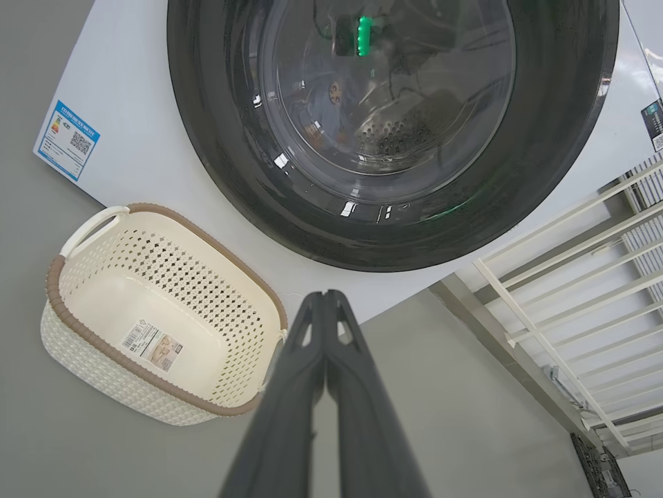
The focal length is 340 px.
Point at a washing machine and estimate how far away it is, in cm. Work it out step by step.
Location: (434, 163)
Opposite edges: (43, 160), (641, 160)
Span in pixels = 641 - 43 = 598 px
Actual span ≈ 80.0 cm
Distance from the camera = focal length · actual span / span in pixels = 340 · 80.0 / 598 = 45.5 cm
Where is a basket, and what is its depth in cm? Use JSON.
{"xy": [164, 319], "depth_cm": 51.0}
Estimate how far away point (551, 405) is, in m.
1.750
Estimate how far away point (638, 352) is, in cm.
174.7
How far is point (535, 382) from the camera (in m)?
1.680
